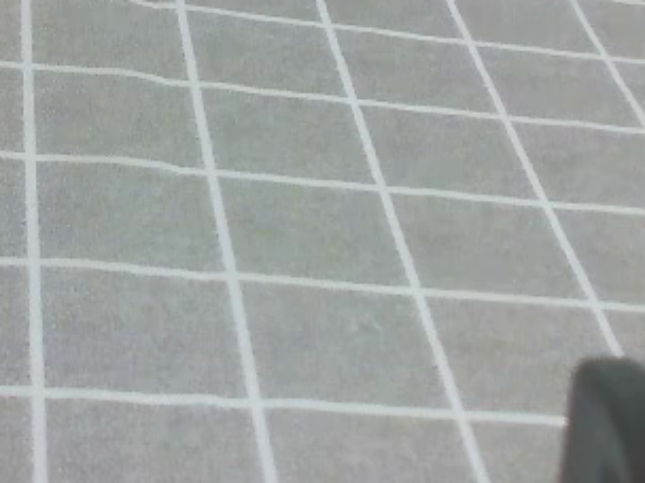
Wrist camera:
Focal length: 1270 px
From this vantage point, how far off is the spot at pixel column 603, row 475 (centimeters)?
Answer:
About 10.8 cm
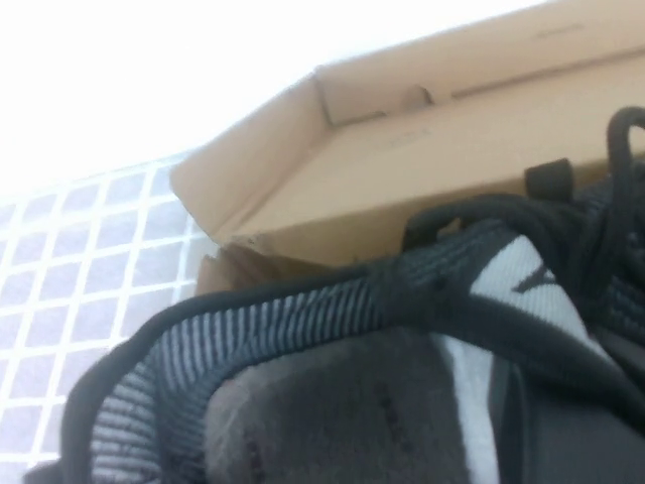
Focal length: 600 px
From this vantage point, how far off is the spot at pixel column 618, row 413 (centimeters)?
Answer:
About 8.7 cm
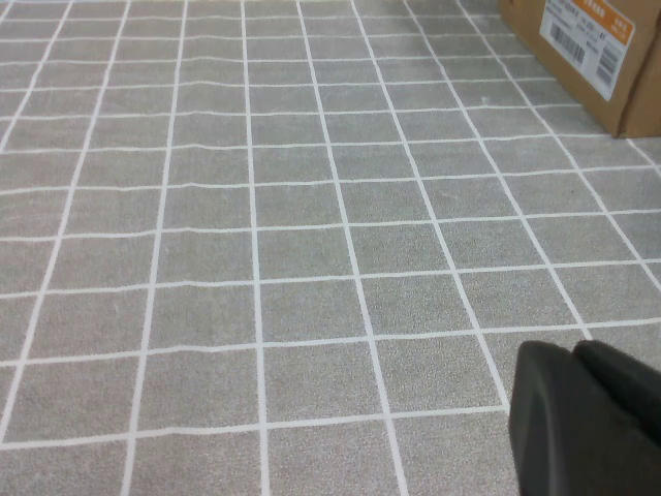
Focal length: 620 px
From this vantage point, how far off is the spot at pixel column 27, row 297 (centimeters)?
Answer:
About 24.0 cm
